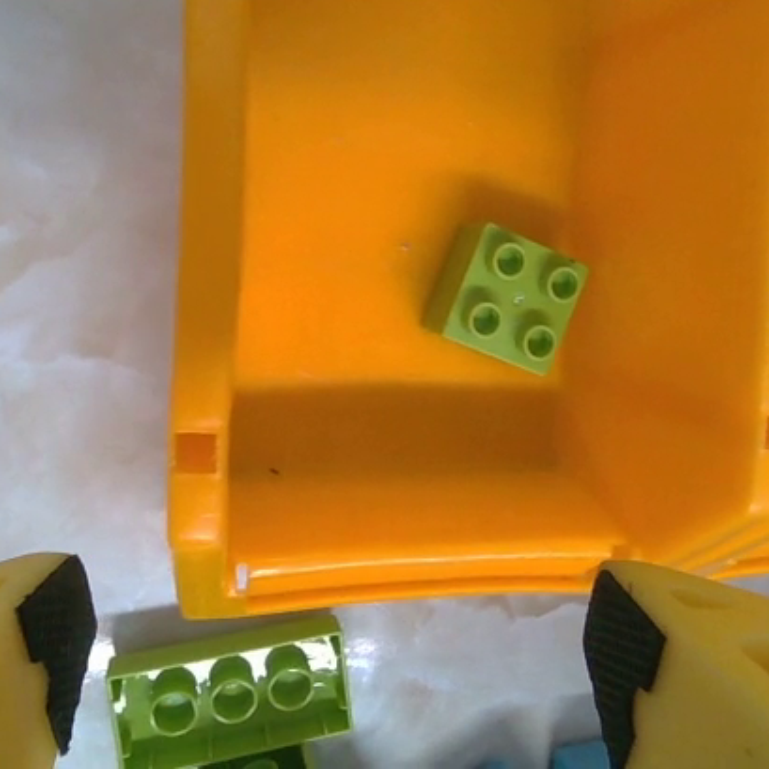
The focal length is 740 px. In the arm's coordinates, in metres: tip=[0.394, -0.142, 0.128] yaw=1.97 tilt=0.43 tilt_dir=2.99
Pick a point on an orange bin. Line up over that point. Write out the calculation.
Orange bin: pixel (593, 62)
Going straight down, the gripper lands at: (241, 413)
Gap right in the image ≈ 0.096 m
Gap up in the image ≈ 0.096 m
Image right, in the arm's axes = (cos(yaw), sin(yaw)) = (cos(1.97), sin(1.97)) = (-0.389, 0.921)
Image up, in the arm's axes = (-sin(yaw), cos(yaw)) = (-0.921, -0.389)
Move = gap right * image right + gap up * image up = 0.096 * (-0.389, 0.921) + 0.096 * (-0.921, -0.389) = (-0.126, 0.051) m
Goal = tip + move = (0.394, -0.142) + (-0.126, 0.051) = (0.268, -0.091) m
Length of the move = sqrt((-0.126)^2 + 0.051^2) = 0.136 m
Lined up already (within 0.02 m)? 0.136 >= 0.02, so no
